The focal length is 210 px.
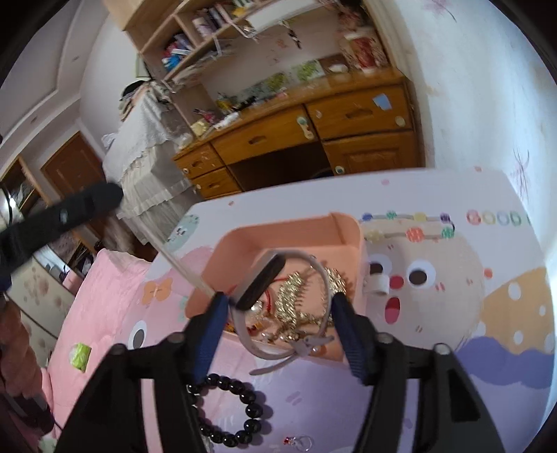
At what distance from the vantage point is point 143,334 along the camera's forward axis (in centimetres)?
28.5

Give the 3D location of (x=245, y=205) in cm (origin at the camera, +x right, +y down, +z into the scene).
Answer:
(-6.3, -6.4, 38.8)

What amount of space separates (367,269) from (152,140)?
1.38 m

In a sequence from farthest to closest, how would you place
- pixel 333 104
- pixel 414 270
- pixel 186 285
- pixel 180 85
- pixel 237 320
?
pixel 180 85 > pixel 333 104 > pixel 186 285 > pixel 414 270 > pixel 237 320

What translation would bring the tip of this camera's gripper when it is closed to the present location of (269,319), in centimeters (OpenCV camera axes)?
(-1.2, 4.4, 7.7)

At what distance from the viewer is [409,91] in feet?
1.40

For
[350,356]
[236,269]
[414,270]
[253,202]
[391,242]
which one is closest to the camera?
[350,356]

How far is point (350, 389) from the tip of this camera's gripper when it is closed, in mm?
97

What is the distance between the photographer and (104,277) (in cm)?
97.4

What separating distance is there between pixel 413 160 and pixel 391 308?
0.65 meters

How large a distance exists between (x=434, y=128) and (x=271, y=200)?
12.59 inches

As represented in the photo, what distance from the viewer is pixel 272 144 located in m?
0.78

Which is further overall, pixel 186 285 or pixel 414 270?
pixel 186 285

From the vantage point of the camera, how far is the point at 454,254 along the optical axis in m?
0.15

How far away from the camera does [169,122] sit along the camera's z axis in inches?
41.83

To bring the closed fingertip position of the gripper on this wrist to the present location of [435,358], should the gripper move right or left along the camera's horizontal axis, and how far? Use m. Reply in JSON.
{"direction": "right", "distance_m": 0.057}

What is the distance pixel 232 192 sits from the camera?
43.85 inches

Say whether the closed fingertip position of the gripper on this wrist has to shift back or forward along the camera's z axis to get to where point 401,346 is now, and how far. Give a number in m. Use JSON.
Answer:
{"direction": "back", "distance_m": 0.065}

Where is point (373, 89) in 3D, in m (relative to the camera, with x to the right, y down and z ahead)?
(0.274, -0.443, 0.464)

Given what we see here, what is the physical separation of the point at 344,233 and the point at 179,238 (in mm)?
369

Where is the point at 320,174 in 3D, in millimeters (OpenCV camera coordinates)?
(231, -376, 1157)

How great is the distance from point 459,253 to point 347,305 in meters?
0.15

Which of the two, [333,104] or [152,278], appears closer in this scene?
[152,278]

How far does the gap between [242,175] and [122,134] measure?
1213mm

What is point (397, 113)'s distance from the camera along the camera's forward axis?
0.49 metres

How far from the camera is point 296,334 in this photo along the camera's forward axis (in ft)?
0.59
